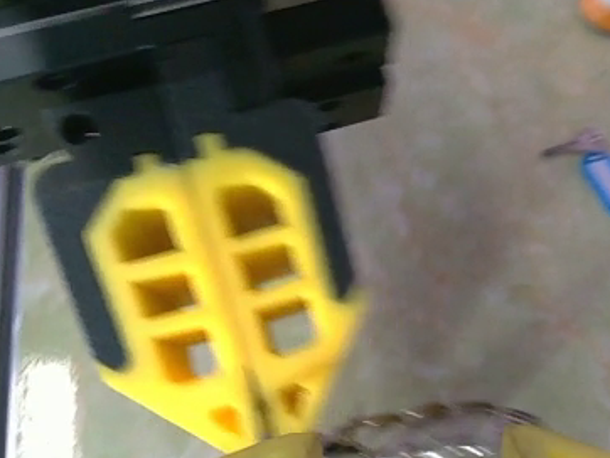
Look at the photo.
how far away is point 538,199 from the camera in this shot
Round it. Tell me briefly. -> From the viewpoint of this photo, point 538,199 is 36 cm away.
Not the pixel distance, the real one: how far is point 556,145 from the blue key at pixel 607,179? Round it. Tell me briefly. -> Point 556,145 and the blue key at pixel 607,179 sit about 4 cm from each other.
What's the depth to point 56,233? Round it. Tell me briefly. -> The distance between the lens and point 56,233 is 13 cm.
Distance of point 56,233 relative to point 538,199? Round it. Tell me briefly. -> The vector from point 538,199 to point 56,233 has a length of 29 cm.
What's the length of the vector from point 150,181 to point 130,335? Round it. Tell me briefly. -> The straight-line distance between point 150,181 and point 130,335 is 3 cm.
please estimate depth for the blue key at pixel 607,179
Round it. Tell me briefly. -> The blue key at pixel 607,179 is at a depth of 36 cm.
